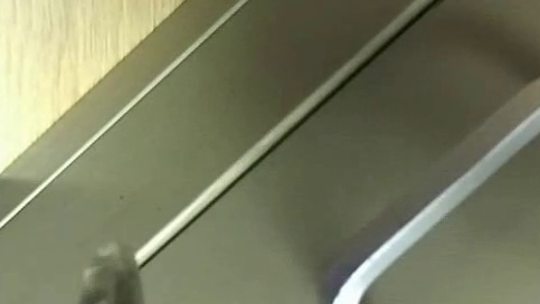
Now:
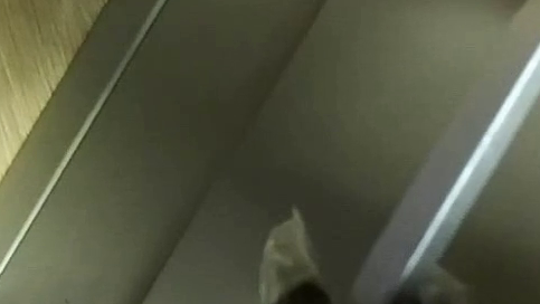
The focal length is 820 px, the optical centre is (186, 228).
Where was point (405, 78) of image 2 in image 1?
[436, 93]
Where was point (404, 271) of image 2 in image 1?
moved
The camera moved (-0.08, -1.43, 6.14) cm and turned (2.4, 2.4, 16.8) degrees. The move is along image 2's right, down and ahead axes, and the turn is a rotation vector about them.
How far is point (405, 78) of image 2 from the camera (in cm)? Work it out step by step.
Same point in image 1: (436, 93)
Lens distortion: small
Corrected for the turn = (436, 93) rotated by (-2.4, -2.4, -16.8) degrees = (354, 69)
Shift in x = 354 − 405 = -51 px
Pixels from centre = 354 − 186 = 168 px
Depth = (focal length × move right − pixels from centre × move ahead) / shift = (820 × (-0.08) − 168 × 6.14) / (-51) = (-65.6 − 1031.52) / (-51) = -1097.12 / (-51) = 21.5 cm
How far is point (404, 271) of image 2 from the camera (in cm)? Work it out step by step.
Same point in image 1: it moved, so can't triangulate
Estimated depth ≈ 15.0 cm
